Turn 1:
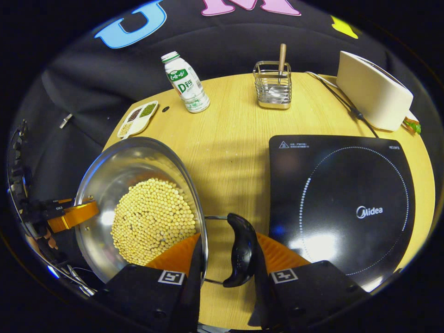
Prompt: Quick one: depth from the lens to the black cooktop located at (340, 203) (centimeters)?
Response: 13.7 centimeters

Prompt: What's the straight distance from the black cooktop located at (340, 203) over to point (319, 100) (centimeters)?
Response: 30.5 centimeters

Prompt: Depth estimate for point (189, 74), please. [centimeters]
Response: 27.2 centimeters

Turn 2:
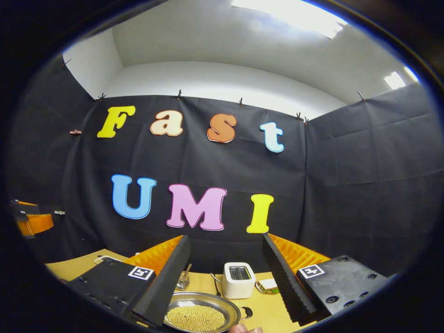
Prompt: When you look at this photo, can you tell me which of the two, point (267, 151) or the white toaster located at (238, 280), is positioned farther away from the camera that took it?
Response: Point (267, 151)

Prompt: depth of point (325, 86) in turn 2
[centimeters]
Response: 147.4 centimeters

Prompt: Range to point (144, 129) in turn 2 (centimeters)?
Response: 92.9 centimeters

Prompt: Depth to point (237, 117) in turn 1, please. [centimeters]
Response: 33.3 centimeters

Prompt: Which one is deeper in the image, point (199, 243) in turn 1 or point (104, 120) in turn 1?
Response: Point (104, 120) in turn 1

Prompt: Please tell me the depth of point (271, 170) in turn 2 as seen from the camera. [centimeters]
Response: 99.6 centimeters

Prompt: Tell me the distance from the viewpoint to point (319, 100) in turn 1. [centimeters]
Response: 28.5 centimeters

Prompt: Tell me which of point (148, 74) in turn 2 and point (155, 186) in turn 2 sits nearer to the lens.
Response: Point (155, 186) in turn 2

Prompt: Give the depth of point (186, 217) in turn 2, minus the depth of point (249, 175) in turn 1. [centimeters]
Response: 58.9 centimeters

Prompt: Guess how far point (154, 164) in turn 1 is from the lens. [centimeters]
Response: 20.7 centimeters

